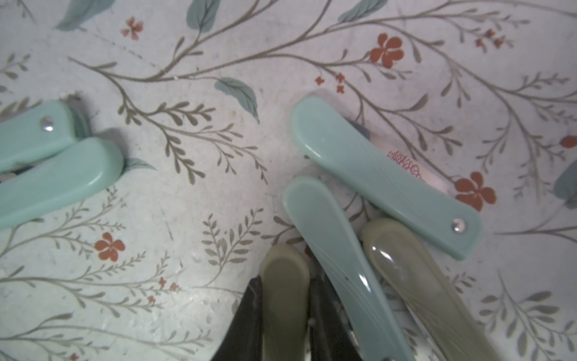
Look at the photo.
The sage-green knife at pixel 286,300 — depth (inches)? around 3.4in
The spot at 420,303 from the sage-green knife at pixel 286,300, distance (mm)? around 62mm
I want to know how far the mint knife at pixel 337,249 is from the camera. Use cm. around 9.2cm
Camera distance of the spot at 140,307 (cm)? around 10.2cm
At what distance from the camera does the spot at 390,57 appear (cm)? around 9.8cm
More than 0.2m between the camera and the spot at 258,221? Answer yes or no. no
